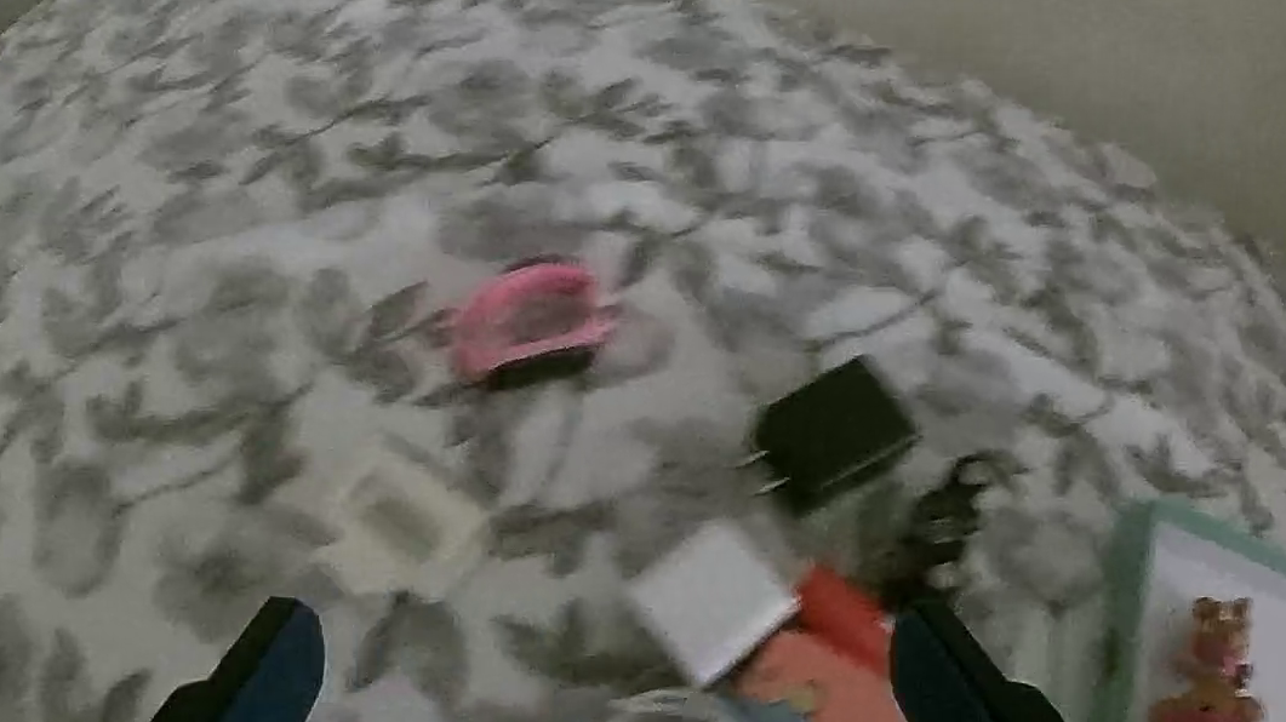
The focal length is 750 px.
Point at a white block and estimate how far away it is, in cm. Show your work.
Pixel: (716, 596)
Edge pixels: (669, 551), (755, 648)
Size in pixels = √((755 - 669)² + (648 - 551)²) = 130 px
True size ≈ 4.2 cm
Depth = focal length · true size / size in pixels = 750 · 4.2 / 130 = 24.2 cm
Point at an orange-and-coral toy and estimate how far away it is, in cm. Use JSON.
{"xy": [829, 663], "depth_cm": 22.7}
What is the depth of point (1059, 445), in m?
0.30
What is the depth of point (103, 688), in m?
0.22
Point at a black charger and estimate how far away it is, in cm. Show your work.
Pixel: (835, 433)
Edge pixels: (763, 479), (899, 397)
Size in pixels = √((899 - 763)² + (479 - 397)²) = 159 px
True size ≈ 6.1 cm
Depth = focal length · true size / size in pixels = 750 · 6.1 / 159 = 28.8 cm
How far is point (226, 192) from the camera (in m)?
0.35
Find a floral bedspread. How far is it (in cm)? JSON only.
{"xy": [143, 198], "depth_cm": 34.6}
